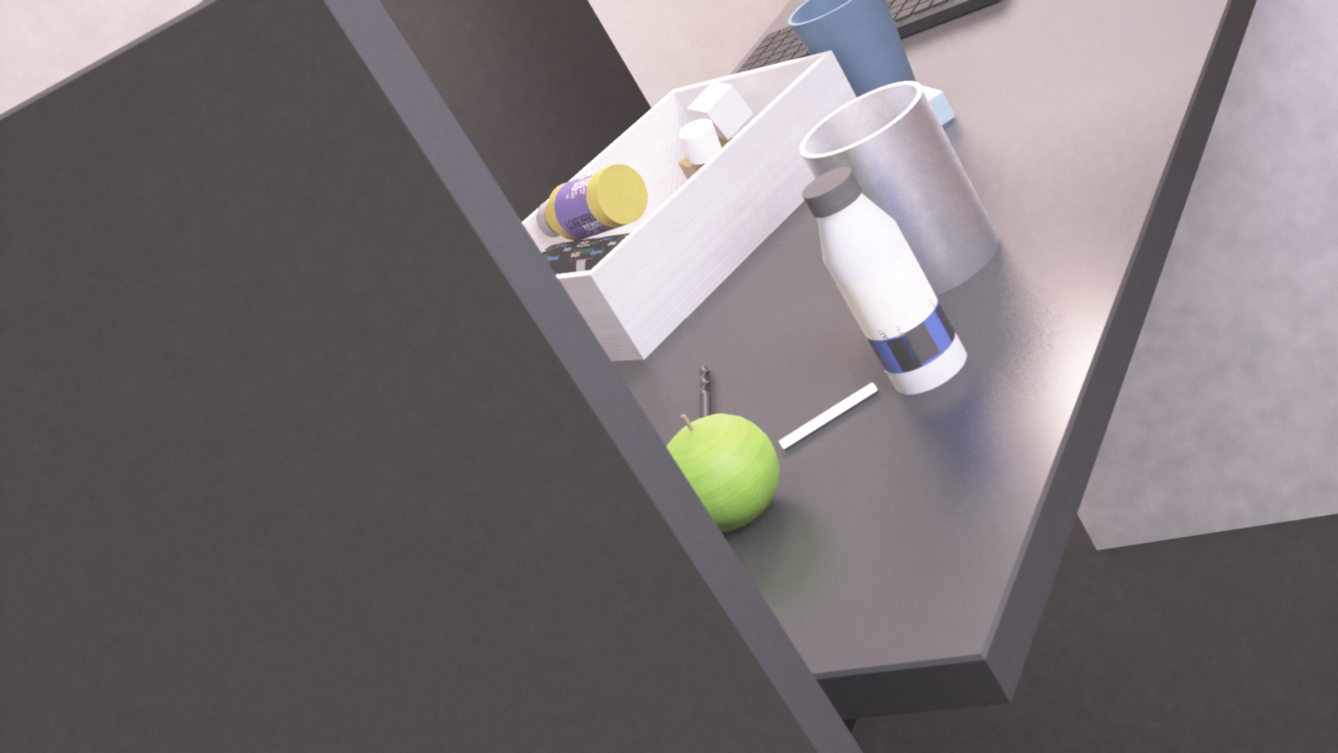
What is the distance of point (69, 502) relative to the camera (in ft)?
2.267

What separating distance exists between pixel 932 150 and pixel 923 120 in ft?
0.061

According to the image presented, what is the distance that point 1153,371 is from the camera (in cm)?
200.1

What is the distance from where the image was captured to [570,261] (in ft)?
4.275

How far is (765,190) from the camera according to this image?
1.273m

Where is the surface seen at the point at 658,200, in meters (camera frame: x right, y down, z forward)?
(-0.009, -0.153, 1.456)

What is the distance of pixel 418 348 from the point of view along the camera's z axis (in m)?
0.548

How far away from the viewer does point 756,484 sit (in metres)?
0.891

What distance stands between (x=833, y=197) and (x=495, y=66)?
1.050 m

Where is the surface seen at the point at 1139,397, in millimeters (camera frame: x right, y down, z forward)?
(570, 25, 2031)

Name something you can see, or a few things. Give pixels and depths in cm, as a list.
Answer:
- block (722, 109): 135.8 cm

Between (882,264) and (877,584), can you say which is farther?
(882,264)

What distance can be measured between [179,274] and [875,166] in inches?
20.47

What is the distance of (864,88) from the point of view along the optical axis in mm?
1341

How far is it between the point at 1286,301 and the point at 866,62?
2.563 ft

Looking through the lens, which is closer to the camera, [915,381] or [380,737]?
[380,737]

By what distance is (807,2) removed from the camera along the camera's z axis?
4.502 feet

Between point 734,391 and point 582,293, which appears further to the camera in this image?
point 582,293
